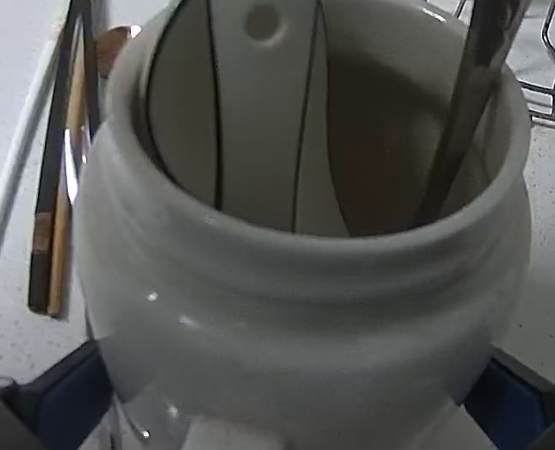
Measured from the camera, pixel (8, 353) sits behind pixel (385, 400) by 4 inches.
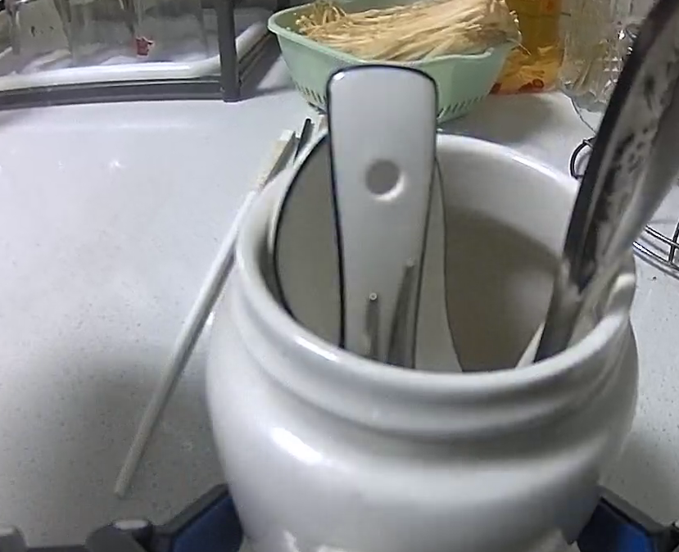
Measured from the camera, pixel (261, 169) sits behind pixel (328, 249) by 10 inches.
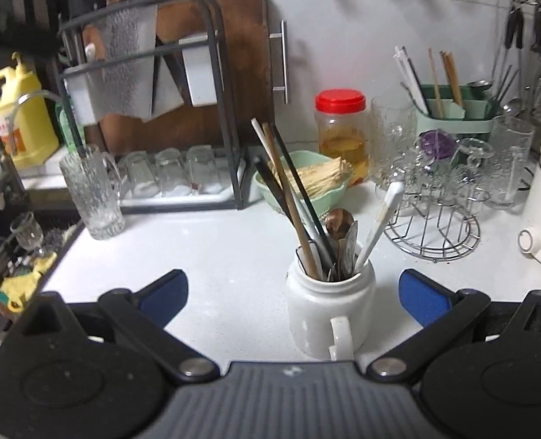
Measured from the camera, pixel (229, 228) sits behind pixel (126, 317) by 18 inches.
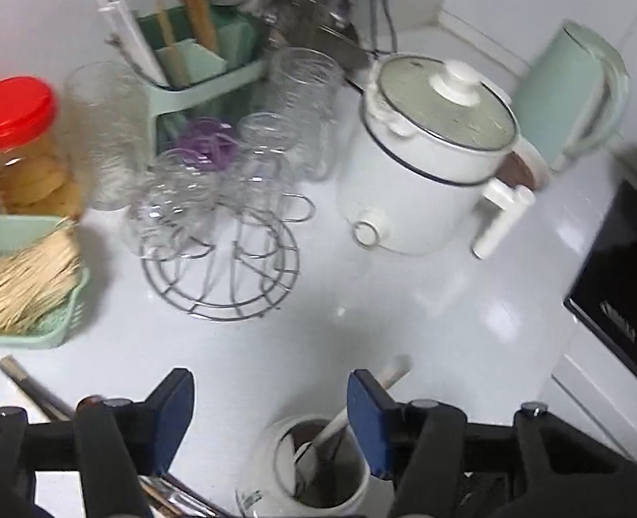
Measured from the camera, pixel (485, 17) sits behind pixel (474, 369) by 18 inches.
